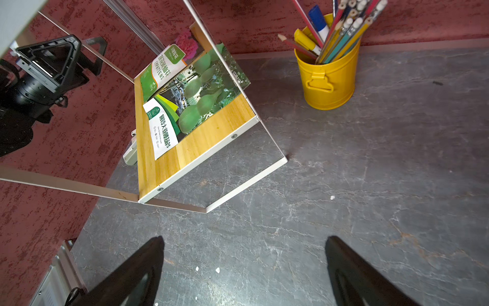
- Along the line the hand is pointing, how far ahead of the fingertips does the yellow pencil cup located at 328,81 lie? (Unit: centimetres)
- About 22.3cm along the axis.
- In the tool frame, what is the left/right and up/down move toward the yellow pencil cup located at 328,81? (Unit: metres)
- Move the gripper 0.134m right and 0.057m up.
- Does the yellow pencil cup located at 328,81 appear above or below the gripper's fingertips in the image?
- The yellow pencil cup located at 328,81 appears above the gripper's fingertips in the image.
